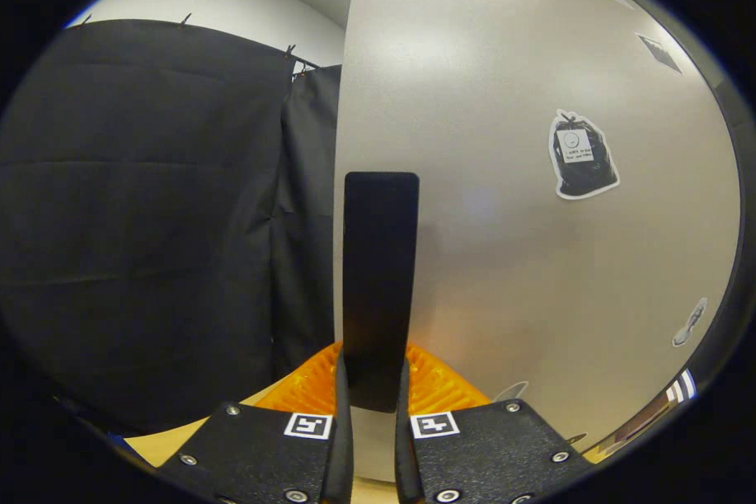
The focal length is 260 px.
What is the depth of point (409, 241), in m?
0.11
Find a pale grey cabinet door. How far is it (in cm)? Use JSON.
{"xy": [518, 254], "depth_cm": 13.2}
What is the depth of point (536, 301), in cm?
12.8
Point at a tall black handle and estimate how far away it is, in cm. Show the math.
Position in the image: (379, 286)
Endpoints: (342, 290), (411, 293)
Apparent size = sqrt((411 - 342)^2 + (293 - 290)^2) = 69 px
Real size: about 3.2 cm
Depth = focal length * real size / apparent size = 260 * 3.2 / 69 = 12.1 cm
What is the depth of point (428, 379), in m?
0.10
